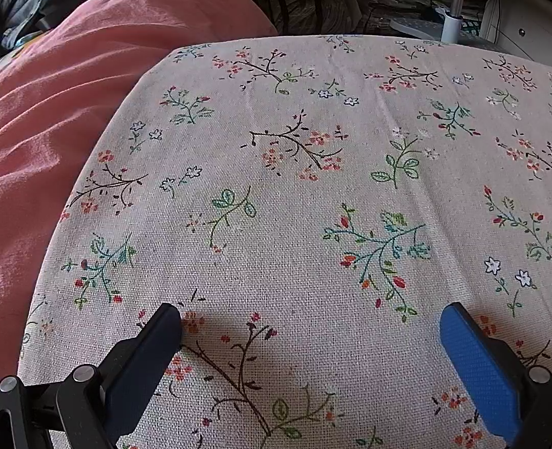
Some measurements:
[request] From where the camera sits, does point (x=450, y=387) lie nearer than point (x=527, y=249)?
(A) Yes
(B) No
[reply] (A) Yes
[request] From where the camera sits, does point (x=119, y=233) lie nearer than point (x=261, y=150)?
(A) No
(B) Yes
[reply] (B) Yes
[request] From where the camera sits, does point (x=372, y=281) lie nearer than point (x=458, y=66)?
(A) Yes
(B) No
[reply] (A) Yes
[request] How far away does point (x=147, y=256) sit from the point where this was shot?
(A) 20.3 centimeters
(B) 12.9 centimeters
[reply] (B) 12.9 centimeters
[request] Tell me the distance between point (x=527, y=249) and point (x=372, y=281).
(A) 17.0 centimeters
(B) 36.6 centimeters
(C) 3.7 centimeters
(D) 7.9 centimeters
[reply] (D) 7.9 centimeters
